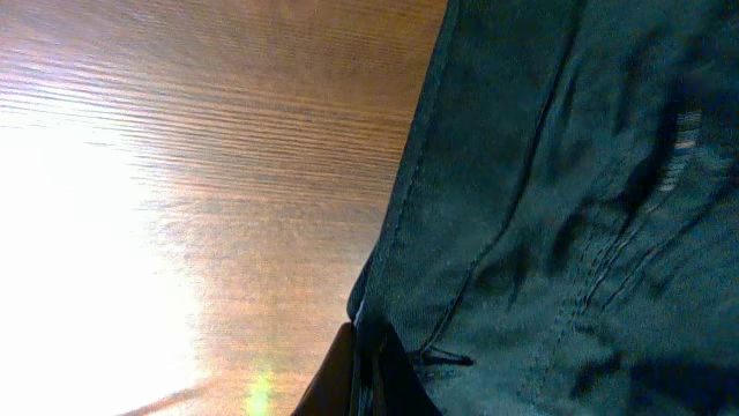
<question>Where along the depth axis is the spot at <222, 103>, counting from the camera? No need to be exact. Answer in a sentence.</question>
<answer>The estimated depth of the spot at <222, 103> from the camera is 137 mm.</answer>
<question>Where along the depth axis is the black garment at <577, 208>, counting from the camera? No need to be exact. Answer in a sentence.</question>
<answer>The estimated depth of the black garment at <577, 208> from the camera is 184 mm.</answer>
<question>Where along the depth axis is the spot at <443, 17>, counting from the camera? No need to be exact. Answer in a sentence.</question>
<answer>The estimated depth of the spot at <443, 17> from the camera is 131 mm.</answer>
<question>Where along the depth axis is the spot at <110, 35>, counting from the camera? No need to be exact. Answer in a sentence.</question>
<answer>The estimated depth of the spot at <110, 35> from the camera is 121 mm.</answer>
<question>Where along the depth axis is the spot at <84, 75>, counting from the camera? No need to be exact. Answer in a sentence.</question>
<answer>The estimated depth of the spot at <84, 75> from the camera is 127 mm.</answer>
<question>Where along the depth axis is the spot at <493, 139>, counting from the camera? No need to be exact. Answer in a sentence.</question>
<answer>The estimated depth of the spot at <493, 139> from the camera is 162 mm.</answer>
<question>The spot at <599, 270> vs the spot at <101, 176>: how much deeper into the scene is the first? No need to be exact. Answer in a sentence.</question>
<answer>Subtracting the depth of the spot at <101, 176> from that of the spot at <599, 270> gives 53 mm.</answer>
